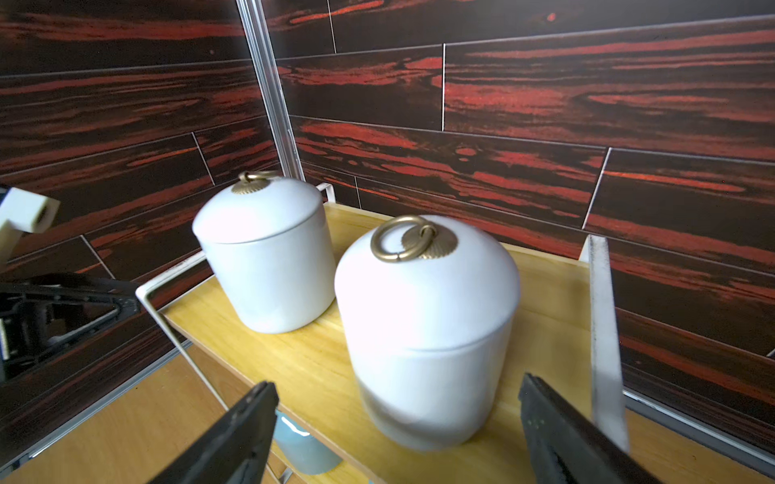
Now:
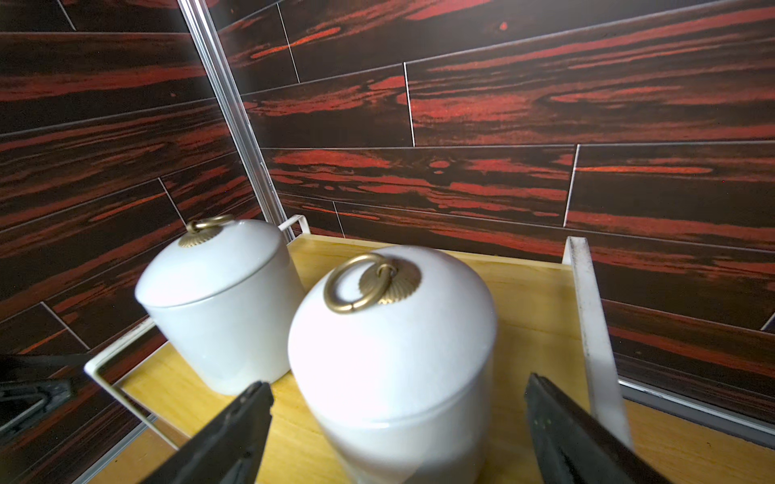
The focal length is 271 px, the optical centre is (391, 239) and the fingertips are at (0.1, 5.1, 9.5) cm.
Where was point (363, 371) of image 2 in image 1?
[401, 311]
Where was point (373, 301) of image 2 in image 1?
[415, 254]
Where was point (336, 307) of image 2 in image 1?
[382, 256]
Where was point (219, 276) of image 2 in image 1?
[268, 223]
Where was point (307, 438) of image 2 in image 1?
[329, 377]
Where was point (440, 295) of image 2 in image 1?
[473, 259]
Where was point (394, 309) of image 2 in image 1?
[432, 264]
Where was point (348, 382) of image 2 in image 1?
[388, 319]
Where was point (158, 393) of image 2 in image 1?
[196, 323]
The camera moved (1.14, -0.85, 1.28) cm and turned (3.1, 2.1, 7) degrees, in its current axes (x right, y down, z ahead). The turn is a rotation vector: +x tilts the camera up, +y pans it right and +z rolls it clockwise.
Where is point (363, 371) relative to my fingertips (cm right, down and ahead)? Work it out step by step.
Match in image 1: (401, 311)
Lens distortion: small
Without the rotation = (401, 311) rotated by (-3.1, -2.1, -7) degrees = (401, 326)
Disparity in y = 326 - 371 = -45 px
Pixels from centre = 326 - 239 = 87 px
Depth = (focal length * move down - pixels from centre * move ahead) / disparity = (271 * (-0.85) - 87 * 1.28) / (-45) = (-230.35 - 111.36) / (-45) = -341.71 / (-45) = 7.6 cm
Right of the camera ~ -0.8 cm
Down from the camera ~ 3.4 cm
From the fingertips = (right, down, depth) - fingertips = (-0.8, 3.4, 7.6) - (0.1, 5.1, 9.5) = (-0.9, -1.7, -1.9) cm
Would closing now pinch that exact spot? no
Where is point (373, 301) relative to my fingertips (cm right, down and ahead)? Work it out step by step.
Match in image 1: (415, 254)
Lens distortion: small, but non-square pixels can throw off triangulation
Depth ~ 8.8 cm
Right of the camera = (x - centre x) * depth / focal length = (373 - 391) * 8.8 / 271 = -0.6 cm
Down from the camera = (y - centre y) * depth / focal length = (301 - 239) * 8.8 / 271 = 2.0 cm
From the fingertips = (right, down, depth) - fingertips = (-0.6, 2.0, 8.8) - (0.1, 5.1, 9.5) = (-0.7, -3.1, -0.7) cm
Would closing now pinch that exact spot? no
